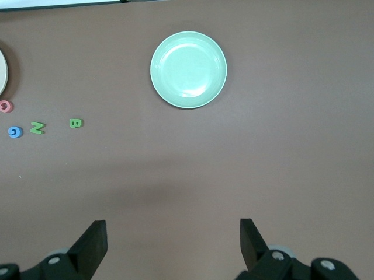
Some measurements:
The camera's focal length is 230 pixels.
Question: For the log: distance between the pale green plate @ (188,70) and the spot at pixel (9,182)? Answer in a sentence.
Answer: The estimated distance from the spot at pixel (9,182) to the pale green plate @ (188,70) is 0.583 meters.

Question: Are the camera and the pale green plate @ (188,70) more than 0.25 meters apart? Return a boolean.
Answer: true

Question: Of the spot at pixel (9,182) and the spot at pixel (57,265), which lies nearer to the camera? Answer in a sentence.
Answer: Looking at the spot at pixel (9,182) and the spot at pixel (57,265), what sits nearer the lens is the spot at pixel (57,265).

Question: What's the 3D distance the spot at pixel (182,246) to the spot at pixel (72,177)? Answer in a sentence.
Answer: The distance separating the spot at pixel (182,246) and the spot at pixel (72,177) is roughly 0.360 meters.

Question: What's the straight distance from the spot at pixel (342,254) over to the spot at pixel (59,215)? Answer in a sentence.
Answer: The spot at pixel (342,254) and the spot at pixel (59,215) are 0.795 meters apart.

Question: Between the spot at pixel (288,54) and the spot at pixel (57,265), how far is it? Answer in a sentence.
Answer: The spot at pixel (57,265) and the spot at pixel (288,54) are 0.662 meters apart.

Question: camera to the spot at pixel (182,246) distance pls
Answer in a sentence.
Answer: In this image, the depth of the spot at pixel (182,246) is roughly 0.626 meters.

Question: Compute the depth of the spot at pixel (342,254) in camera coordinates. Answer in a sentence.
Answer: The photo places the spot at pixel (342,254) at a depth of 0.623 meters.

